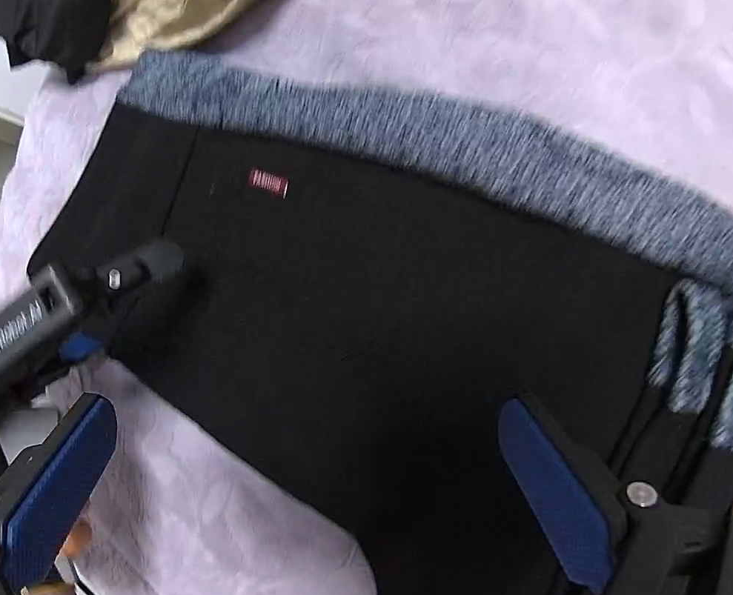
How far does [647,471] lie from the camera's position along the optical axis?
14.6cm

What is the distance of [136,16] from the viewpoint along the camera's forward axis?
9.69 inches

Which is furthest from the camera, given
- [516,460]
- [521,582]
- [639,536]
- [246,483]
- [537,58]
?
[246,483]

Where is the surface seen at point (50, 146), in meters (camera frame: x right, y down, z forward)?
(-0.267, -0.127, 0.303)

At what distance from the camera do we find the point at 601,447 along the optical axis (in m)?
0.15

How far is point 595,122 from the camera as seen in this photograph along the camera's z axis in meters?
0.18

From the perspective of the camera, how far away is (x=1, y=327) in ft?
0.51

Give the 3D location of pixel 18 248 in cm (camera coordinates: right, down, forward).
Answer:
(-29.3, -3.7, 30.2)

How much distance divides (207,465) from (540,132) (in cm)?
23.4

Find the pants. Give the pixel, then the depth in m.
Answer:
(391,355), 0.188 m

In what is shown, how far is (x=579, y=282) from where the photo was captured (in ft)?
0.54

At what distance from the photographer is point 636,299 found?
6.13 inches

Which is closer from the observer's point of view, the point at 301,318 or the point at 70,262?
the point at 301,318

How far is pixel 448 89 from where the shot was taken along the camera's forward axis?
20.2 centimetres

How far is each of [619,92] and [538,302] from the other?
0.11 metres

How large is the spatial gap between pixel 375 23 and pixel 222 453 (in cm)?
25.0

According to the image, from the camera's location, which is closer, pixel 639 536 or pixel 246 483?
pixel 639 536

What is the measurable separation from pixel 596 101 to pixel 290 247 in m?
0.16
